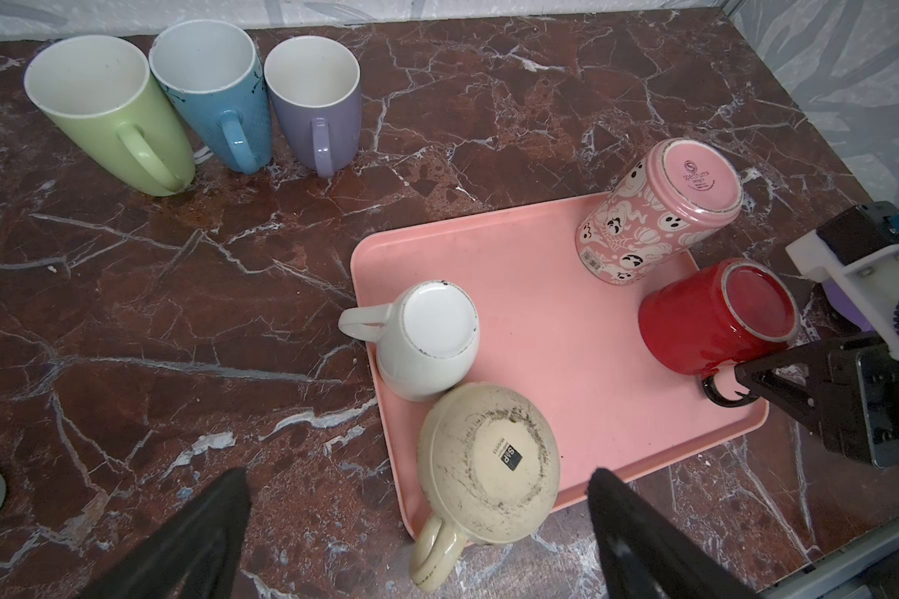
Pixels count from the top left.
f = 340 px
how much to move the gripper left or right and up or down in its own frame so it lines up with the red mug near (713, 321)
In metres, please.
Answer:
The sideways and vertical offset from the gripper's axis to the red mug near (713, 321) is 0.246 m right and 0.057 m down.
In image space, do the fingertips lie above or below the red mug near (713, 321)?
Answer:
The fingertips appear below the red mug near (713, 321) in the picture.
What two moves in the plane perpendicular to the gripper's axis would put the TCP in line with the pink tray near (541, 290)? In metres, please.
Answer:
It's 0.127 m right and 0.067 m down in the gripper's frame.
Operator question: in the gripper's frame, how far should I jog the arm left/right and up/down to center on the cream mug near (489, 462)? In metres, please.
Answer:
It's 0.042 m right and 0.091 m down.
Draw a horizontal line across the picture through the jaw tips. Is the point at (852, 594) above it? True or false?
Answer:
False.
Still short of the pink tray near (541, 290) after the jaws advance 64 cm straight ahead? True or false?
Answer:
False
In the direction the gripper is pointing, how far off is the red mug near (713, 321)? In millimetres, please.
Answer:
The red mug near (713, 321) is 182 mm ahead.
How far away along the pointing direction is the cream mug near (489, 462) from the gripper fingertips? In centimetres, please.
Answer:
That'd be 8.1 cm.
